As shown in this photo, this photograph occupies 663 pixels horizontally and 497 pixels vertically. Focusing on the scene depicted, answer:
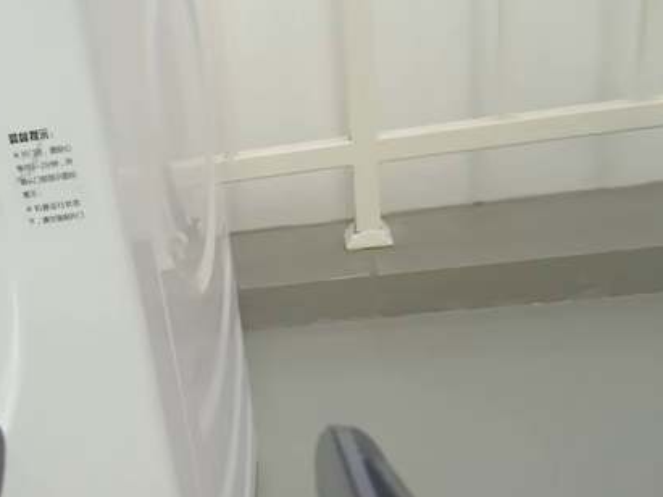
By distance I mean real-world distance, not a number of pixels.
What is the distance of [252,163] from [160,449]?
0.76m

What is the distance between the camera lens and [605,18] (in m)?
1.18

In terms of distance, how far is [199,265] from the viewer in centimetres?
56.5

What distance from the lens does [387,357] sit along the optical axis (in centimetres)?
108.0

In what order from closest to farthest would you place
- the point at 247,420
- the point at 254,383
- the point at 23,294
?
the point at 23,294
the point at 247,420
the point at 254,383

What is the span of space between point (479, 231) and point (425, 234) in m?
0.08

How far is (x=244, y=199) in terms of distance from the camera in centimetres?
125.2

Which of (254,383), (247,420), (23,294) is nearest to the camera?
(23,294)

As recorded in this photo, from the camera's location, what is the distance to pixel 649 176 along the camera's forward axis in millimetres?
1322

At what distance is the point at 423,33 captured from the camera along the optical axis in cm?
116.5

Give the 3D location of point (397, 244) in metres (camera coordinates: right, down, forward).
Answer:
(0.090, -0.002, 1.232)

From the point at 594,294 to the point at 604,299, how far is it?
0.01 meters

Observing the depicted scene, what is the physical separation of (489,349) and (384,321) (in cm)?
15.2

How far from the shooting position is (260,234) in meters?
1.30

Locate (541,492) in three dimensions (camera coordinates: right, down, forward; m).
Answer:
(0.202, 0.245, 0.836)

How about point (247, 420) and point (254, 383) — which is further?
point (254, 383)

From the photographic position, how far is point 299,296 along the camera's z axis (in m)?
1.16

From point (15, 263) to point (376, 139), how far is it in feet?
2.75

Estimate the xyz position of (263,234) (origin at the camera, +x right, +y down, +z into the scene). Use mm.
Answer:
(-112, -19, 1299)

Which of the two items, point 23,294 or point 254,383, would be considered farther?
point 254,383

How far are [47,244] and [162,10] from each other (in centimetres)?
20.4

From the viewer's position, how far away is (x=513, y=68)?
118.2 centimetres
